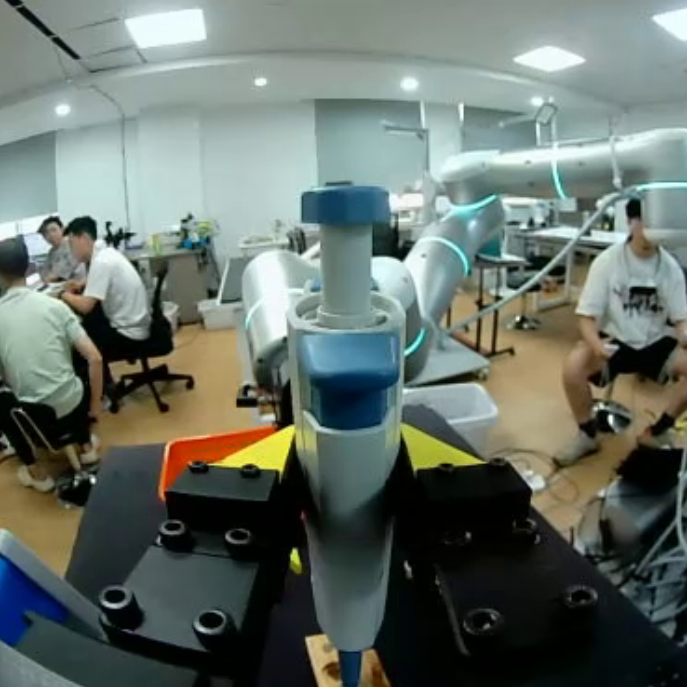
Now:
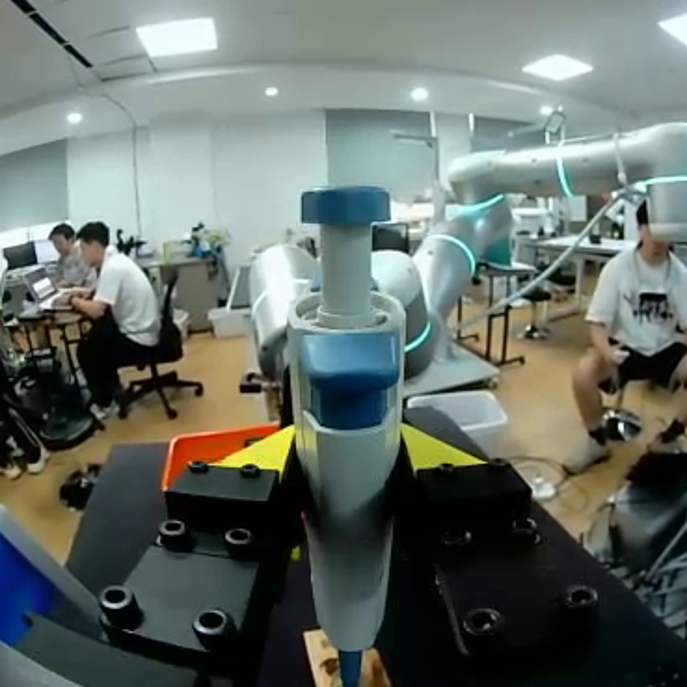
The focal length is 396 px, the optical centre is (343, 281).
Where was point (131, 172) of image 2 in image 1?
[119, 163]
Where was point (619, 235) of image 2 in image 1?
[608, 227]
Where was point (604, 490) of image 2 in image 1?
[594, 484]
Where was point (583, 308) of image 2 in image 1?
[573, 299]
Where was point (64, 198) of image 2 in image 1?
[52, 190]
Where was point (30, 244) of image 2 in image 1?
[19, 238]
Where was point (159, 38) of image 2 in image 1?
[147, 29]
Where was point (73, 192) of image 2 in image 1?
[61, 184]
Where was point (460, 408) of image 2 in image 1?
[450, 401]
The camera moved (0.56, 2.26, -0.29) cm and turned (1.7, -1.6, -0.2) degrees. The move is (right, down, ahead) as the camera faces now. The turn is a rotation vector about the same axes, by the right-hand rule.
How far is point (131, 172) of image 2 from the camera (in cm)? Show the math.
In image 1: (119, 163)
Lens distortion: too large to triangulate
Depth by eye: about 462.2 cm
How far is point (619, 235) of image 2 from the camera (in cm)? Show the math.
In image 1: (608, 227)
Lens distortion: too large to triangulate
Depth by eye: about 338.6 cm
